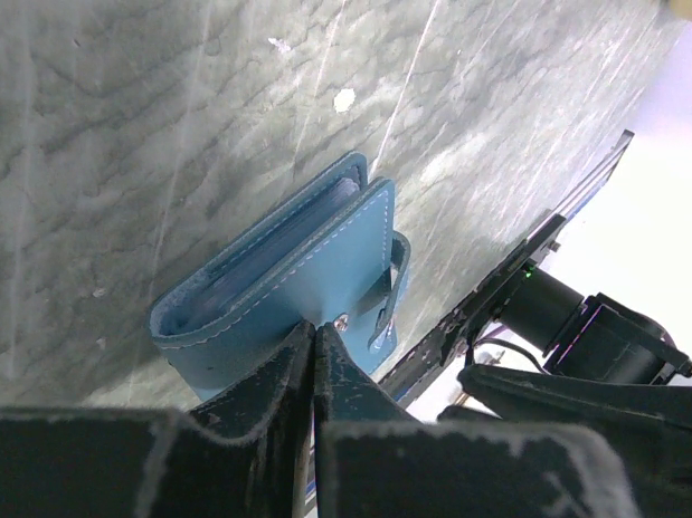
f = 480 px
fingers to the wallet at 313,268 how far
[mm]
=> 29mm
